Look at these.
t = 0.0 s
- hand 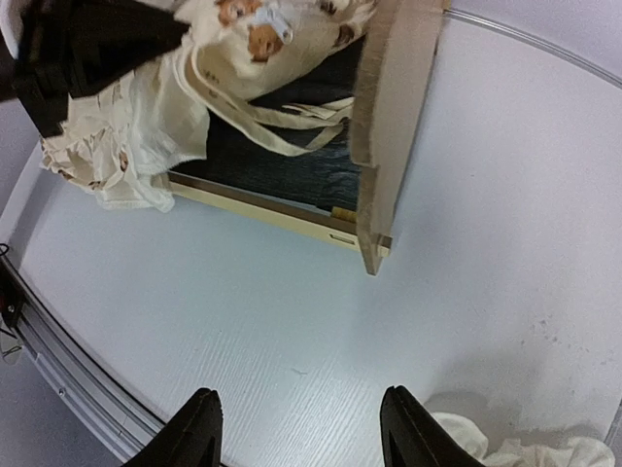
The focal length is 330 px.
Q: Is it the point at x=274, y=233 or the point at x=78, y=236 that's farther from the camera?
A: The point at x=78, y=236
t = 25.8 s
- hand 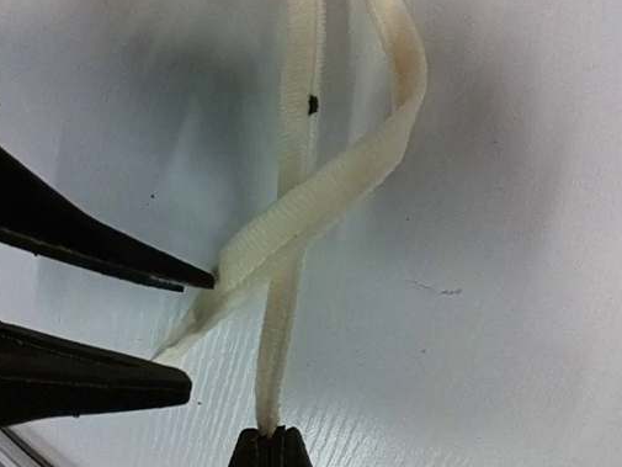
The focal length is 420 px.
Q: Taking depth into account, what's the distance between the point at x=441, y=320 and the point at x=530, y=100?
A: 7.4cm
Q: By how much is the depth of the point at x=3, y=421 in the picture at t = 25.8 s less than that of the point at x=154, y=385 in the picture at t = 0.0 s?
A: 30.2cm
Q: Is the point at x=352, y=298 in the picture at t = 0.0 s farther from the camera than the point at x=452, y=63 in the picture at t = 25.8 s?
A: Yep
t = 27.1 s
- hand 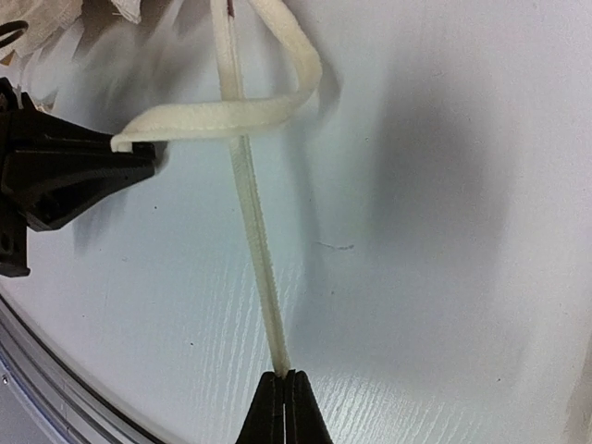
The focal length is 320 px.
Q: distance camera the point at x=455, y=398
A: 10.8cm
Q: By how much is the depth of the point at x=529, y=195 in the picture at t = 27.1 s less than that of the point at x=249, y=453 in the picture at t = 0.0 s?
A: 21.1cm
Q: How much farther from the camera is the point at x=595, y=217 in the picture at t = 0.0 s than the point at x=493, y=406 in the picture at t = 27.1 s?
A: 20.1cm
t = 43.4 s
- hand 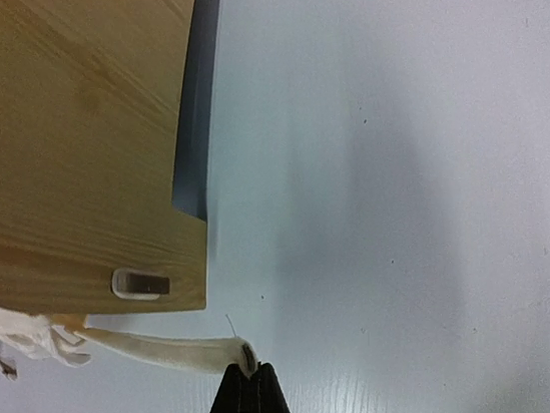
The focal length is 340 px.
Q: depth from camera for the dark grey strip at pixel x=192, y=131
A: 26.0cm
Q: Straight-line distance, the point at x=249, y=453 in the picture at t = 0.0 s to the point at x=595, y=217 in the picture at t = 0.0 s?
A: 49.5cm
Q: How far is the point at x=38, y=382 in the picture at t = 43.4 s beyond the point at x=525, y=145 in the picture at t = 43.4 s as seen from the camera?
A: 7.0cm
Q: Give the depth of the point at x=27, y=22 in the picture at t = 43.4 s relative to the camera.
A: 10.0cm
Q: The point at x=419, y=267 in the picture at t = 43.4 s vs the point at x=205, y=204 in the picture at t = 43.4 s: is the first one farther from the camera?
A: Nope
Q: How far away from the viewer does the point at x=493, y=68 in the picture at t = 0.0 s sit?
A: 38.5cm
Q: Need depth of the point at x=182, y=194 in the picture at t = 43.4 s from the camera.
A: 24.5cm
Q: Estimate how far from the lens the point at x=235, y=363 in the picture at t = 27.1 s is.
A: 14.3cm
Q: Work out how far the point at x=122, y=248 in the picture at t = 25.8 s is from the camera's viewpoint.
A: 8.0cm
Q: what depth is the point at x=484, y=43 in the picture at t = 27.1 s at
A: 11.3cm
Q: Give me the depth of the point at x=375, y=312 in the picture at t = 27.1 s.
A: 12.4cm
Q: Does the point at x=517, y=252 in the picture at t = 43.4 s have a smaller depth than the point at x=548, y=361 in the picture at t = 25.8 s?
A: Nope
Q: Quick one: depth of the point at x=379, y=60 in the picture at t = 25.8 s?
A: 12.7cm
